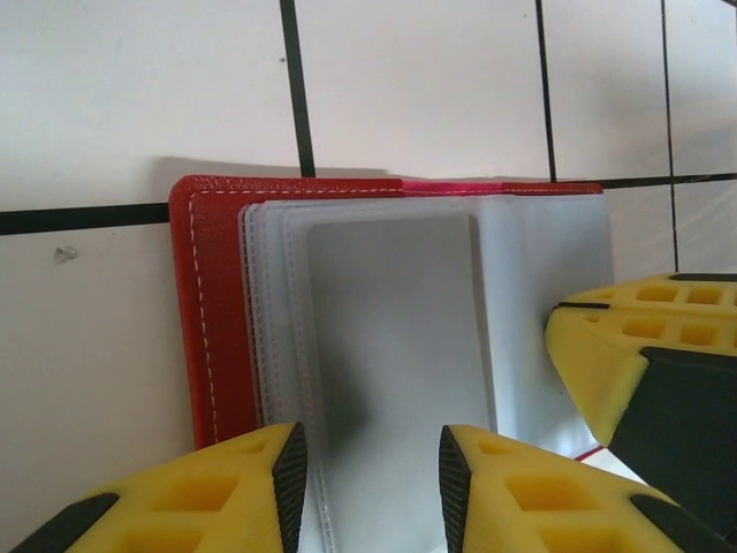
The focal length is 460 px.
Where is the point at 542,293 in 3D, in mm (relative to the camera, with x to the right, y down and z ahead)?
(57, 5, 147)

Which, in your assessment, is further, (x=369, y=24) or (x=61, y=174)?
(x=369, y=24)

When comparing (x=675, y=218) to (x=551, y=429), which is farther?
(x=675, y=218)

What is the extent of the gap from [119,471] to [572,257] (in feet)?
0.479

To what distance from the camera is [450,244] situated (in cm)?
12.1

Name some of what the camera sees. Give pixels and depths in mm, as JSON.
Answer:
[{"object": "pale grey credit card", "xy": [392, 334], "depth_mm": 110}]

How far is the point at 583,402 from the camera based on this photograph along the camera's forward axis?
135 millimetres

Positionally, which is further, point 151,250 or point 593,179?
point 593,179

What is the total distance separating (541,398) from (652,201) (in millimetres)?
123

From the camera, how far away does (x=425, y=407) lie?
116 millimetres

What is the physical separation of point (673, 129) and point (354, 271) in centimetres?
20.6

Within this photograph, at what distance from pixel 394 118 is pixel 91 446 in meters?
0.103

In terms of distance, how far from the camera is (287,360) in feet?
0.311

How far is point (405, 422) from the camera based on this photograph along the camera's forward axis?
0.112 meters

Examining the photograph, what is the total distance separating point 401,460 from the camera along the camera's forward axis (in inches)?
4.41

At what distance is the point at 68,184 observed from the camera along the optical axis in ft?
0.266

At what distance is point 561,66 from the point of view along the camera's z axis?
167 millimetres

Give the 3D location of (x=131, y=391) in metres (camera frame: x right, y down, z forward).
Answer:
(-0.045, 0.022, 0.088)
